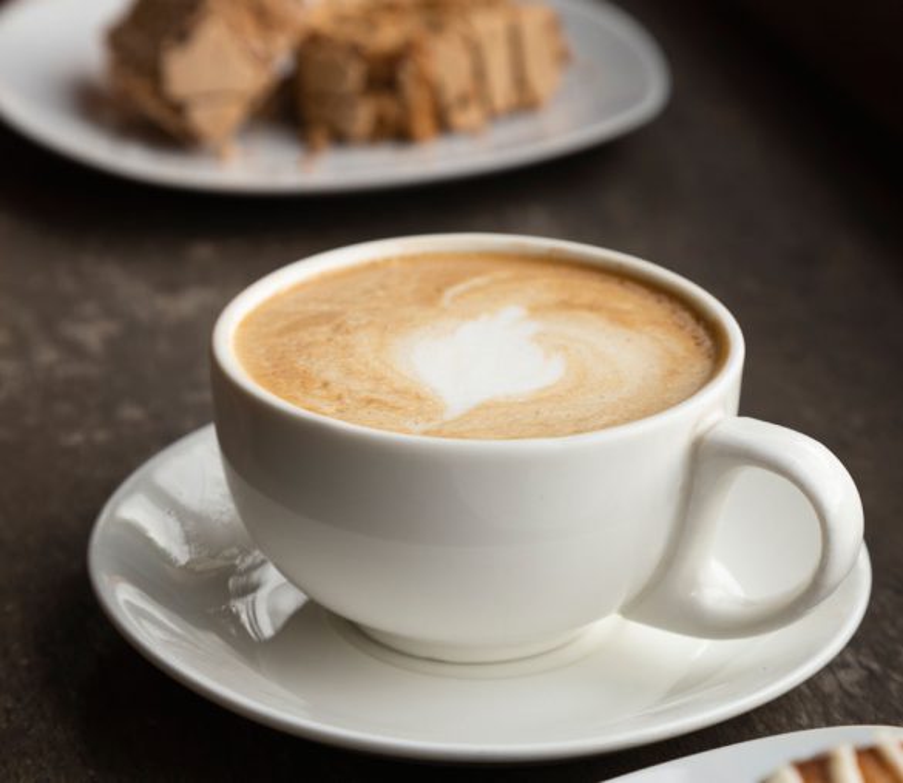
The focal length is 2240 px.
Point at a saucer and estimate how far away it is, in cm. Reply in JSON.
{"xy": [440, 705], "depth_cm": 41.1}
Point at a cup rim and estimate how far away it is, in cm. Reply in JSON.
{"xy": [465, 246], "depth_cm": 47.5}
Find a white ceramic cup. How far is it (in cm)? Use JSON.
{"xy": [517, 502], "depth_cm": 39.4}
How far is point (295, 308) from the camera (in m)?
0.451
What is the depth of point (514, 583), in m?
0.403
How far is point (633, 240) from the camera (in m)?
0.688
